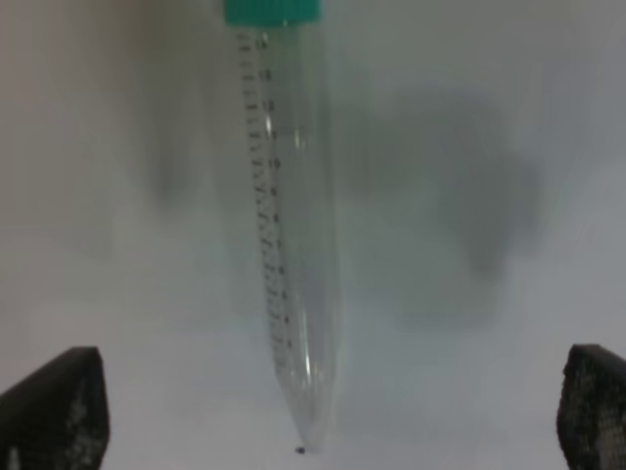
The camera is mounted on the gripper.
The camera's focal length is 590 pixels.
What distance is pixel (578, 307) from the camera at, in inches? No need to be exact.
Estimated at 7 inches.

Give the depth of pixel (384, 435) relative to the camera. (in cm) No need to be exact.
I'd estimate 19 centimeters.

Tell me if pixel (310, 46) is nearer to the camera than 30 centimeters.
yes

